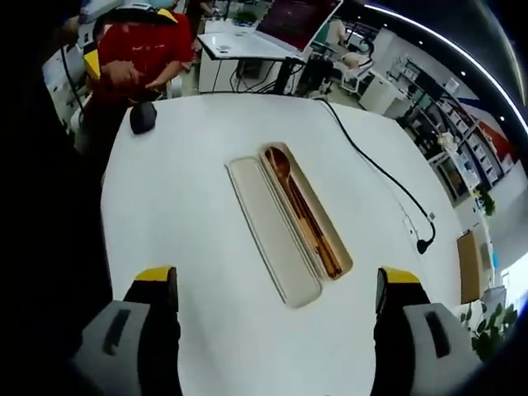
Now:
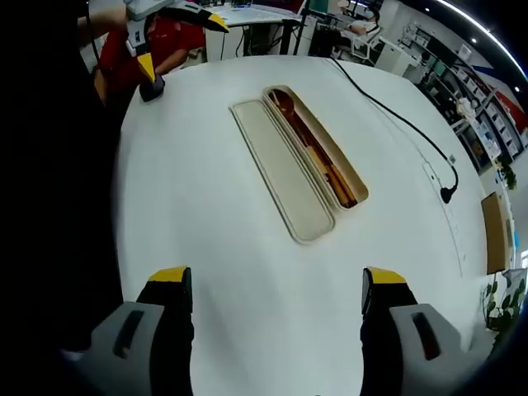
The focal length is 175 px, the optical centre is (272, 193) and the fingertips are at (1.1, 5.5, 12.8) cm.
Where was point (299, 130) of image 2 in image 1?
[293, 200]
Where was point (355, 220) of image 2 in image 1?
[339, 287]
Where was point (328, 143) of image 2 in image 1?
[320, 214]
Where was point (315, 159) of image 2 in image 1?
[307, 232]
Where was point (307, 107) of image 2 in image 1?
[303, 173]
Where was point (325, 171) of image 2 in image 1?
[316, 243]
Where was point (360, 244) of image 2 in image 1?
[342, 307]
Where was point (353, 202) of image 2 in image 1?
[338, 271]
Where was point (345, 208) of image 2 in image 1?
[331, 278]
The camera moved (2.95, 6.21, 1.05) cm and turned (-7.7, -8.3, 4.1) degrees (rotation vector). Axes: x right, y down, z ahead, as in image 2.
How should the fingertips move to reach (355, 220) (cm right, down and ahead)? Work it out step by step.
In image 1: (339, 287)
Lens distortion: too large to triangulate
Estimated depth ≈ 20.1 cm
Right of the camera ≈ 10.4 cm
Down from the camera ≈ 3.4 cm
From the fingertips = (right, down, depth) - fingertips = (10.4, 3.4, 20.1) - (1.1, 5.5, 12.8) = (9.3, -2.1, 7.3) cm
Would closing now pinch that exact spot? no
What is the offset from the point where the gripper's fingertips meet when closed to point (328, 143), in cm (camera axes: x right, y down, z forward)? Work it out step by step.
In image 1: (320, 214)
Lens distortion: too large to triangulate
Estimated depth ≈ 23.0 cm
Right of the camera ≈ 7.9 cm
Down from the camera ≈ -7.0 cm
From the fingertips = (right, down, depth) - fingertips = (7.9, -7.0, 23.0) - (1.1, 5.5, 12.8) = (6.8, -12.5, 10.2) cm
Would closing now pinch that exact spot? no
